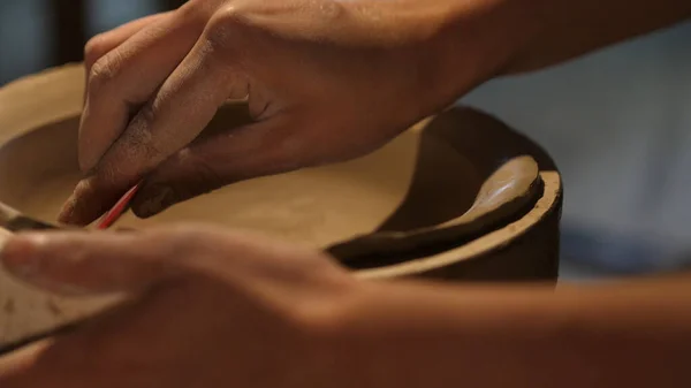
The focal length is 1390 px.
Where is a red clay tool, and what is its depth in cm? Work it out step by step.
Location: (118, 208)
Opposite edges: (99, 228), (141, 182)
Span in the image = sqrt((141 - 99)^2 + (228 - 182)^2) = 62 px
Real span ≈ 2.3 cm
Distance from the camera = focal length * real span / span in the image = 1390 * 2.3 / 62 = 51.6 cm
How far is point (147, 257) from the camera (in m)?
0.39
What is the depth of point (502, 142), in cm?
54.4
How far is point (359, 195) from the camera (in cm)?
56.8
